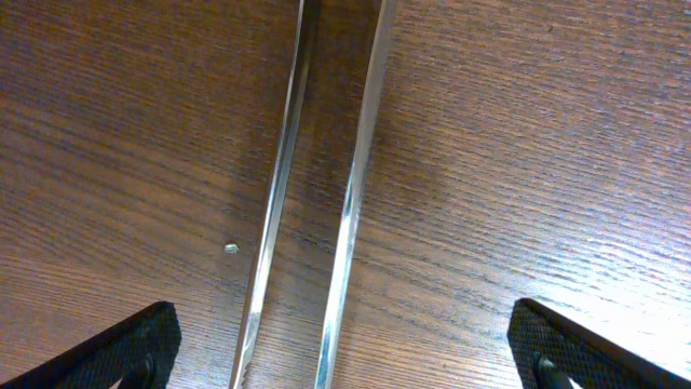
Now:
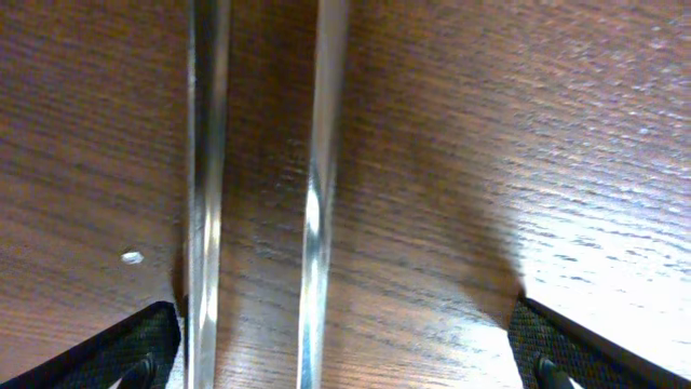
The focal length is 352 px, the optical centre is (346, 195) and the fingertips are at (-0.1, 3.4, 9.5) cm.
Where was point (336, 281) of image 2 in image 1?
[375, 271]
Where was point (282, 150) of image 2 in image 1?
[342, 175]
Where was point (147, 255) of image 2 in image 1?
[241, 247]
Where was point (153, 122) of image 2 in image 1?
[258, 155]
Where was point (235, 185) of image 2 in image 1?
[308, 198]
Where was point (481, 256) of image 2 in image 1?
[482, 255]
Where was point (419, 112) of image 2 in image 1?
[436, 151]
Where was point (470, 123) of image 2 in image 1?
[471, 159]
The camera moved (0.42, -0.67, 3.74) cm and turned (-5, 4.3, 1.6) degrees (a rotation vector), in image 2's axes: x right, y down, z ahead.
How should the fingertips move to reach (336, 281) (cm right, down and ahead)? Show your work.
Same point in image 1: (375, 271)
Lens distortion: small
With the camera's turn undone = (375, 271) rotated by (5, -4.3, -1.6) degrees = (350, 239)
Disparity in y = 239 - 281 = -42 px
Pixels from centre = 239 - 195 = 44 px
Depth = (focal length × move down - pixels from centre × move ahead) / disparity = (352 × (-0.67) - 44 × 3.74) / (-42) = (-235.84 - 164.56) / (-42) = -400.4 / (-42) = 9.5 cm
Right of the camera = (x - centre x) × depth / focal length = (336 - 346) × 9.5 / 352 = -0.3 cm
Down from the camera = (y - centre y) × depth / focal length = (281 - 195) × 9.5 / 352 = 2.3 cm
From the fingertips = (right, down, depth) - fingertips = (-0.3, 2.3, 9.5) - (-0.1, 3.4, 9.5) = (-0.2, -1.1, 0.0) cm
Between the fingers? yes
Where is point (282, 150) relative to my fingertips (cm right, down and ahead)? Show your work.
Same point in image 1: (342, 175)
Lens distortion: small
With the camera's turn undone = (342, 175) rotated by (5, -4.3, -1.6) degrees = (314, 144)
Disparity in x = 314 - 282 = 32 px
Pixels from centre = 314 - 346 = -32 px
Depth = (focal length × move right - pixels from centre × move ahead) / disparity = (352 × 0.42 - (-32) × 3.74) / 32 = (147.84 - (-119.68)) / 32 = 267.52 / 32 = 8.4 cm
Right of the camera = (x - centre x) × depth / focal length = (282 - 346) × 8.4 / 352 = -1.5 cm
Down from the camera = (y - centre y) × depth / focal length = (150 - 195) × 8.4 / 352 = -1.1 cm
From the fingertips = (right, down, depth) - fingertips = (-1.5, -1.1, 8.4) - (-0.1, 3.4, 9.5) = (-1.4, -4.5, -1.1) cm
Between the fingers? no
